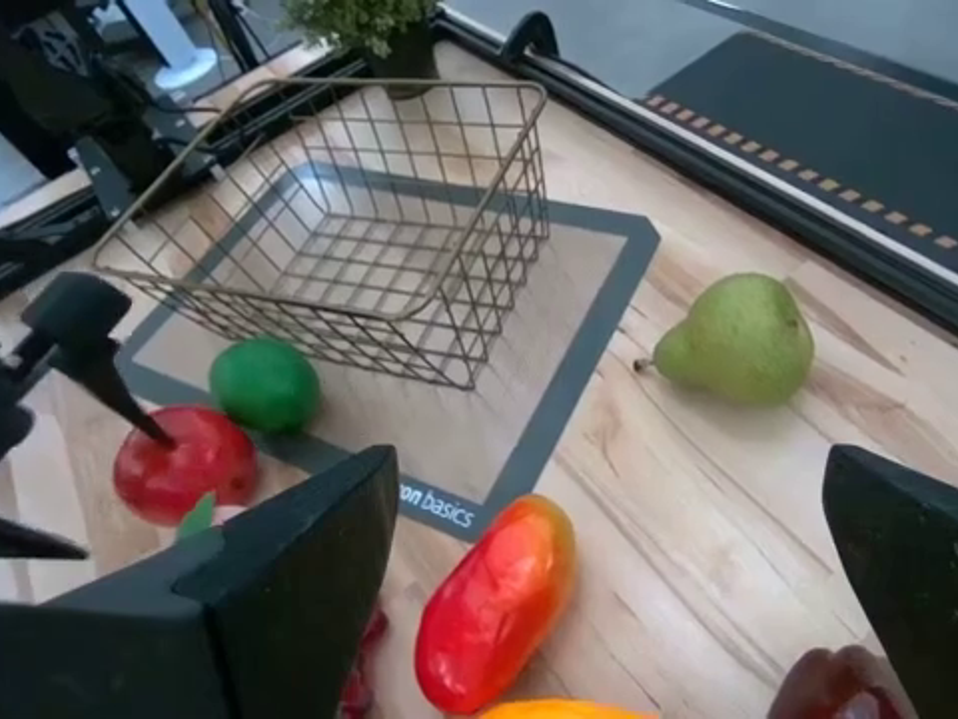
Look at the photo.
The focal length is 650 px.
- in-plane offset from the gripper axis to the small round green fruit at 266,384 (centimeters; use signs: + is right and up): (-20.3, -11.0)
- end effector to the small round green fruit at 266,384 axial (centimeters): 30.6
